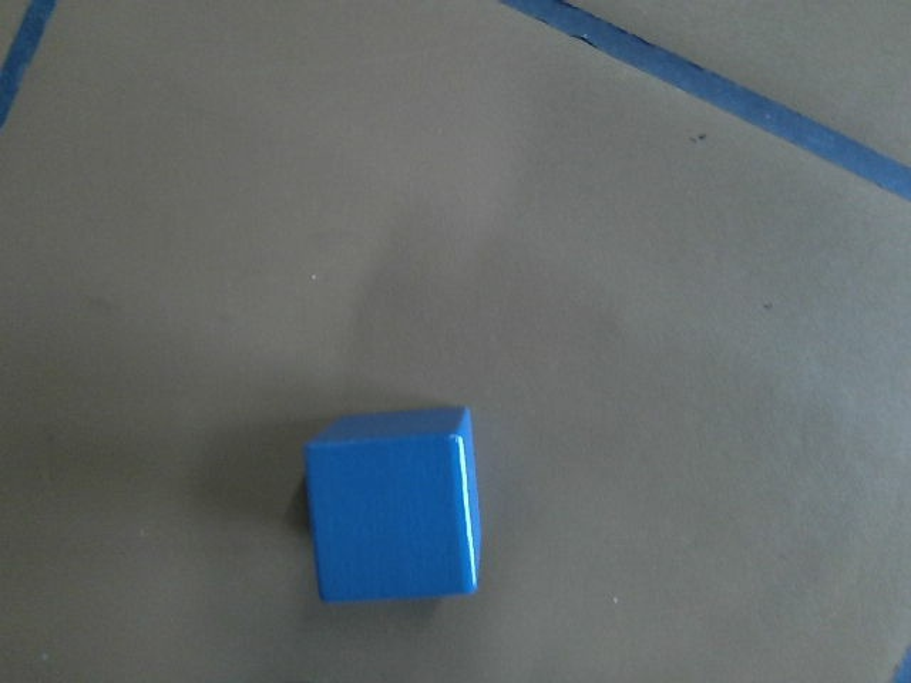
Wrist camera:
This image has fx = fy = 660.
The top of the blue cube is 2.0 inches above the table.
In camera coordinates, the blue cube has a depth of 7.8 inches.
